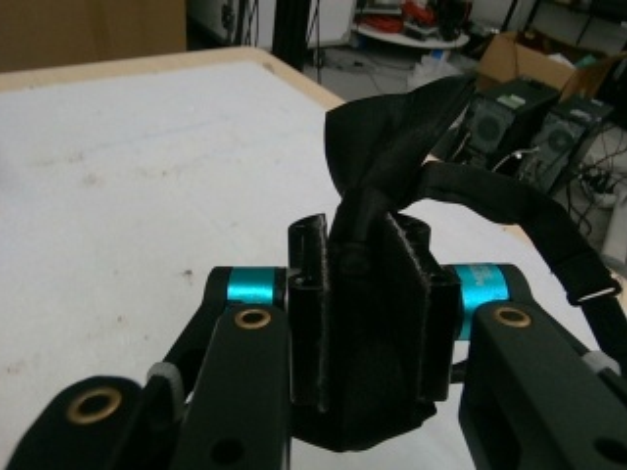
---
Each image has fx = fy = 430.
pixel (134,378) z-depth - 218 mm.
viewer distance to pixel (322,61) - 2445 mm.
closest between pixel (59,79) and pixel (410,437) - Pixel (410,437).
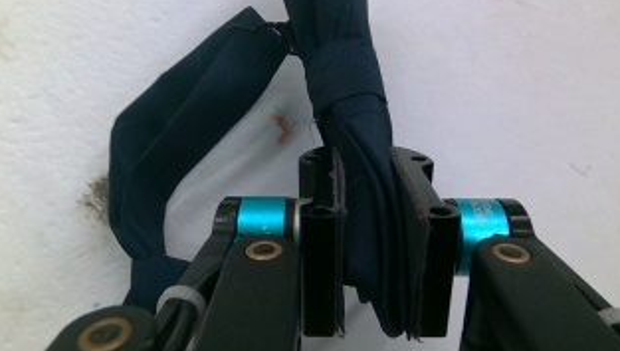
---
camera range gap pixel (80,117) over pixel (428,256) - 69 mm.
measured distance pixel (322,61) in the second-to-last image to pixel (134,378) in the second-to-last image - 2477 mm.
